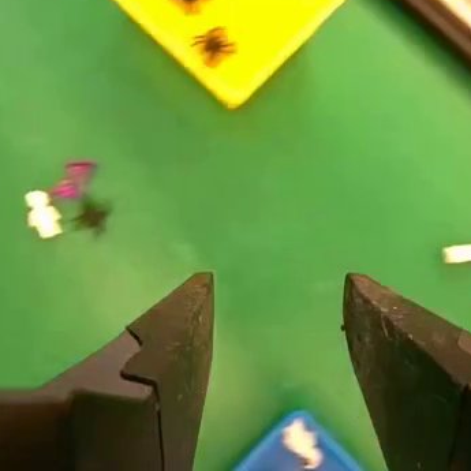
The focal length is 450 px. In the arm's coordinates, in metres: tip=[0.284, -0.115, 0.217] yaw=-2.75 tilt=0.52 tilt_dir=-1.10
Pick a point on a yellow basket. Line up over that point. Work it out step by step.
Yellow basket: pixel (230, 25)
Where the gripper would land: (275, 294)
Offset right in the picture ≈ -0.035 m
Offset up in the picture ≈ 0.209 m
Picture right, in the arm's axes = (cos(yaw), sin(yaw)) = (cos(-2.75), sin(-2.75)) = (-0.924, -0.382)
Picture up, in the arm's axes = (-sin(yaw), cos(yaw)) = (0.382, -0.924)
Move = offset right * picture right + offset up * picture up = -0.035 * (-0.924, -0.382) + 0.209 * (0.382, -0.924) = (0.112, -0.180) m
Target = tip + move = (0.284, -0.115) + (0.112, -0.180) = (0.396, -0.295) m
Length of the move = sqrt(0.112^2 + (-0.180)^2) = 0.212 m
Lined up to begin with (within 0.02 m)? 0.212 >= 0.02, so no
